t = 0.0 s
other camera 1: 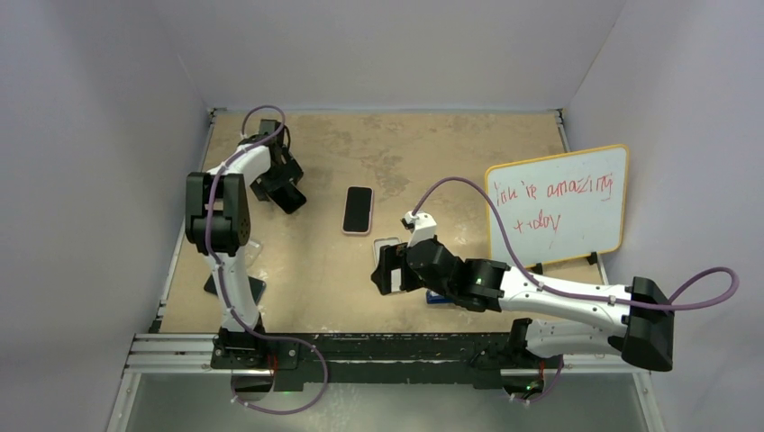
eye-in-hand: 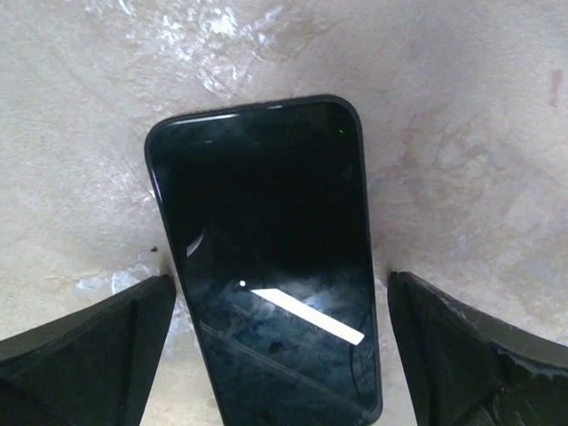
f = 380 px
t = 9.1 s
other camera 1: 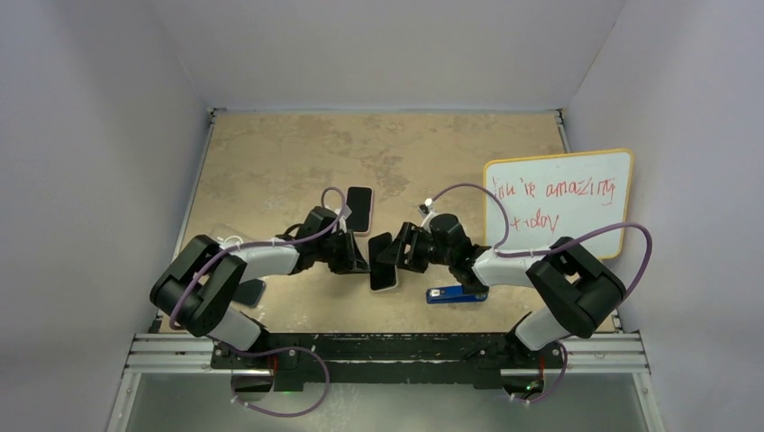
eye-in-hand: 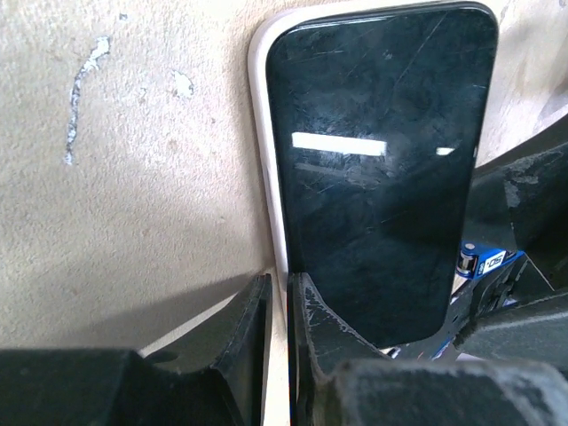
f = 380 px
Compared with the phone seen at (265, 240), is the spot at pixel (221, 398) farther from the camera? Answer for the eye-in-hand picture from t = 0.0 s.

Yep

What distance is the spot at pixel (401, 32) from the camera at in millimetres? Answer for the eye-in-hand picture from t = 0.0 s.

118 millimetres

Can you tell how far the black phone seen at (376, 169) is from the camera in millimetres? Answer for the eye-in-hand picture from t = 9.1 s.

130 millimetres

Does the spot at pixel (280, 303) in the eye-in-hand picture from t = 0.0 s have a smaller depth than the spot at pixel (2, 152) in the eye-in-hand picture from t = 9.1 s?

Nope

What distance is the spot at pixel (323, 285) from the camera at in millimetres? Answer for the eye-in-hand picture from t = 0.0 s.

146 millimetres

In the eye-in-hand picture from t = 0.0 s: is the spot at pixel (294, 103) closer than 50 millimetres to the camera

Nope

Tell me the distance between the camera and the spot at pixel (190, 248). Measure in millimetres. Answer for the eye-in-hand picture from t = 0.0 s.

141 millimetres

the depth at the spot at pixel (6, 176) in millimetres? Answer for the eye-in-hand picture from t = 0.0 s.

136 millimetres

